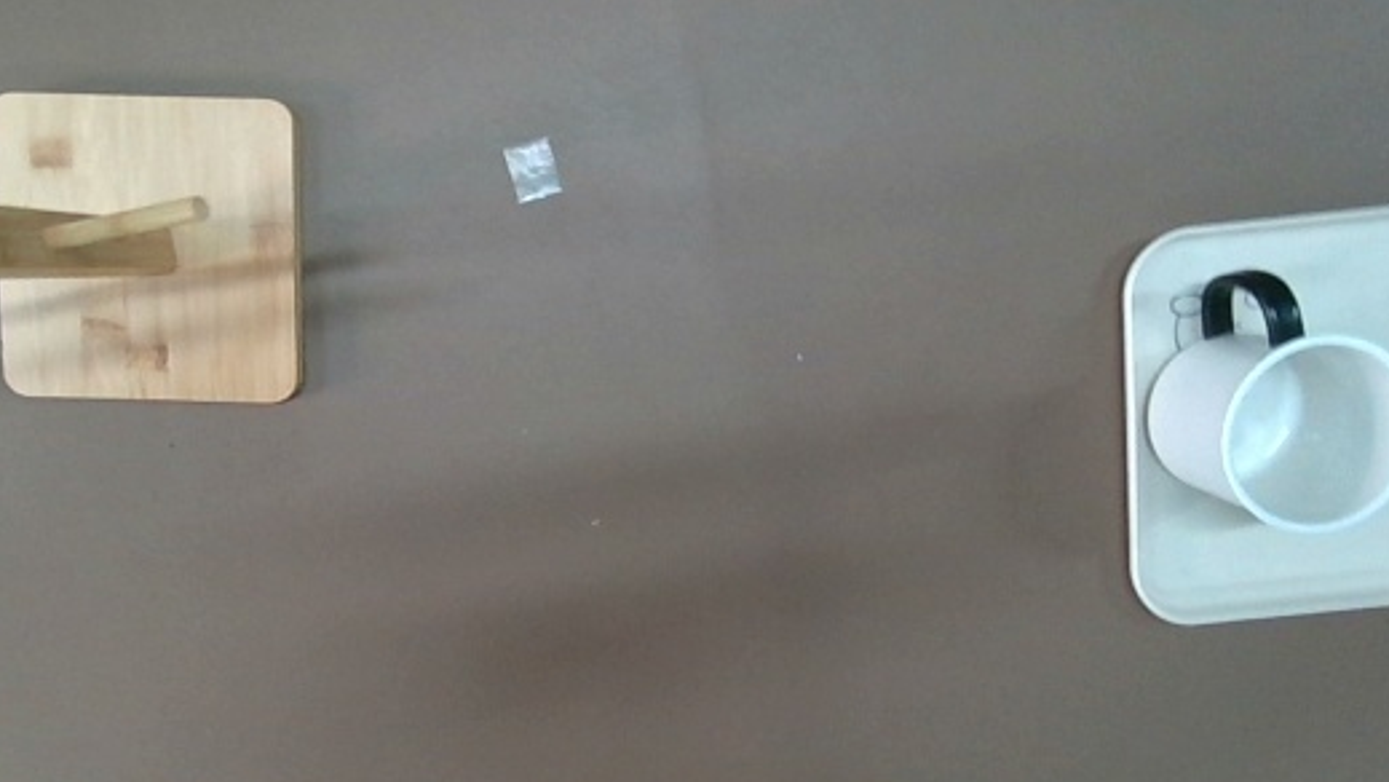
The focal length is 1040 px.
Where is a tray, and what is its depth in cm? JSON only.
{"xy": [1360, 271], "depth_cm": 55.2}
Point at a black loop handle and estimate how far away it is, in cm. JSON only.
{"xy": [1283, 325], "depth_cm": 48.8}
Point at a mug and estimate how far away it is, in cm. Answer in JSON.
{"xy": [1296, 427], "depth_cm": 56.7}
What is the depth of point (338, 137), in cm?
54.9
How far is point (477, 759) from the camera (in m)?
0.602
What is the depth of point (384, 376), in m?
0.569
